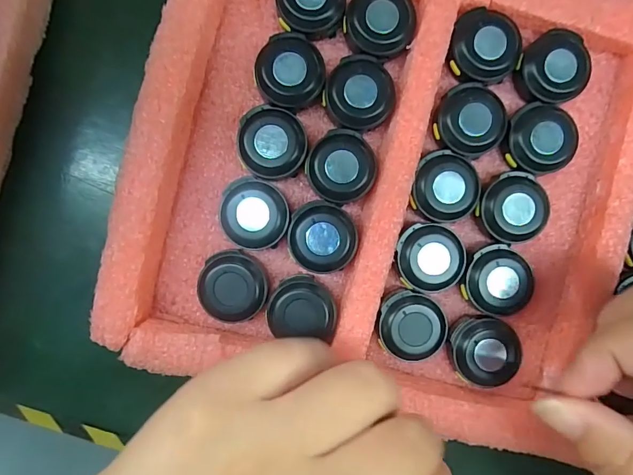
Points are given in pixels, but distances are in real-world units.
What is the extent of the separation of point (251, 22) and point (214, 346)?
0.459ft

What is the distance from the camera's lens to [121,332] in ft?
0.543

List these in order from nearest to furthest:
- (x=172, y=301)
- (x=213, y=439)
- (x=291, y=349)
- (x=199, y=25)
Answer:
(x=213, y=439)
(x=291, y=349)
(x=199, y=25)
(x=172, y=301)

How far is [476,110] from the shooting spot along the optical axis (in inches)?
6.77

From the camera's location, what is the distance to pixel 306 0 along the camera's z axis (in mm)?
167

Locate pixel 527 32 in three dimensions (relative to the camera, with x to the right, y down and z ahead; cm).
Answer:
(9.3, -9.1, 18.0)

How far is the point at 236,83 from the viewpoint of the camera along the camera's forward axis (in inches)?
7.06

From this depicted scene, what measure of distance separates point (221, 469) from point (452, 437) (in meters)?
0.110

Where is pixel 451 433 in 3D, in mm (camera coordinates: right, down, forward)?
(57, 83, 173)

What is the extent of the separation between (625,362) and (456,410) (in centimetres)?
6.9

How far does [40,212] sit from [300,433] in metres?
0.169

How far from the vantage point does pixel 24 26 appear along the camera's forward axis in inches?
6.73

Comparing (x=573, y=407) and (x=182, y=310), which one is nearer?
(x=573, y=407)

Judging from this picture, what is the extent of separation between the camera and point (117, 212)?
0.533ft

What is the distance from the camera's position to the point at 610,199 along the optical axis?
6.90 inches

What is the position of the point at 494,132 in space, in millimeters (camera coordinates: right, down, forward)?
(76, -45, 174)

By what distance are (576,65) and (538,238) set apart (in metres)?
0.075

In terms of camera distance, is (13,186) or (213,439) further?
(13,186)

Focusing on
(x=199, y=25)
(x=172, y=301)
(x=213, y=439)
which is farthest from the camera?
(x=172, y=301)

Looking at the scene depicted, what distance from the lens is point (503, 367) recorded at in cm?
17.5

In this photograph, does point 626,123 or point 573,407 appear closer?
point 573,407

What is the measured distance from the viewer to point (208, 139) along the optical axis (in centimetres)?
17.9

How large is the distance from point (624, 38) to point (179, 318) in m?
0.228
